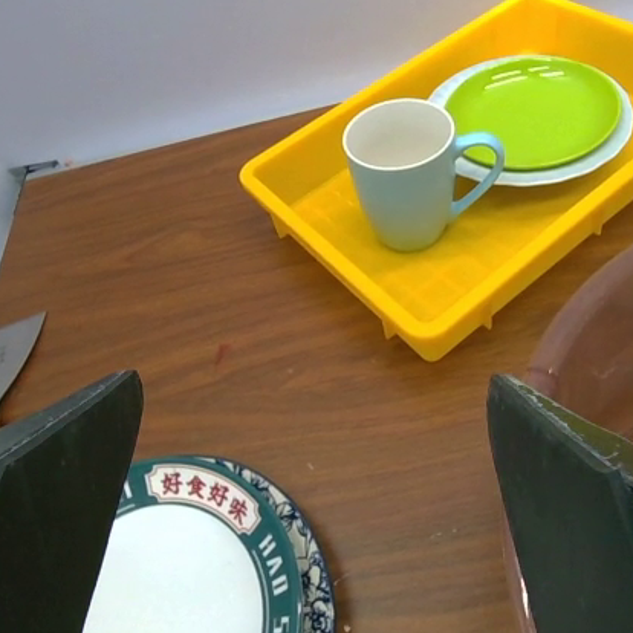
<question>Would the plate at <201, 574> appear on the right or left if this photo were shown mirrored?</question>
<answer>right</answer>
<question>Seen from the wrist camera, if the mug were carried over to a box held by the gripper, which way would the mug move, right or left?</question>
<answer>left</answer>
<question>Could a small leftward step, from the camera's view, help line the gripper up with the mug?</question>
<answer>no</answer>
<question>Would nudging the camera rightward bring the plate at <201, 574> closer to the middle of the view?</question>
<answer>no</answer>
